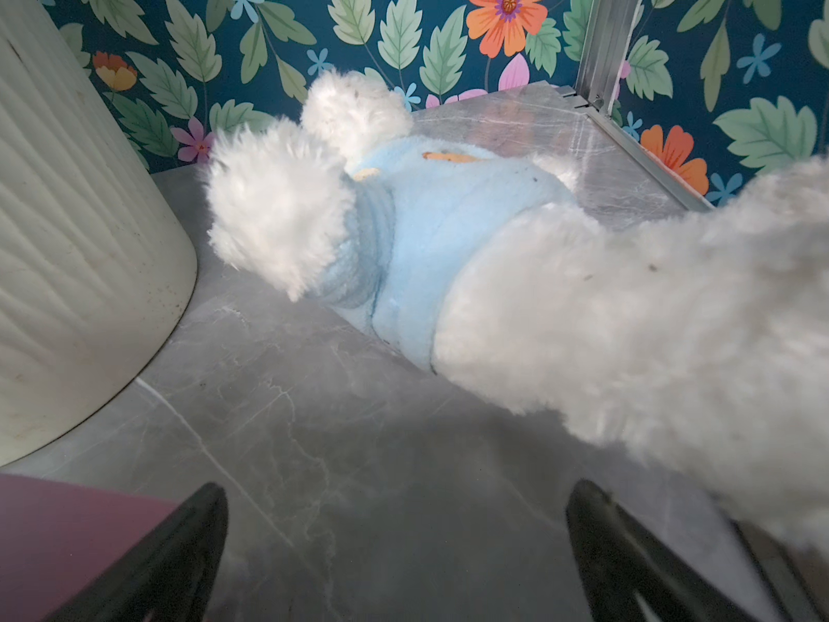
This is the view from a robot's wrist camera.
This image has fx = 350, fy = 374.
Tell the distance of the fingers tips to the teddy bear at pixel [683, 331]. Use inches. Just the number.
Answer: 3.2
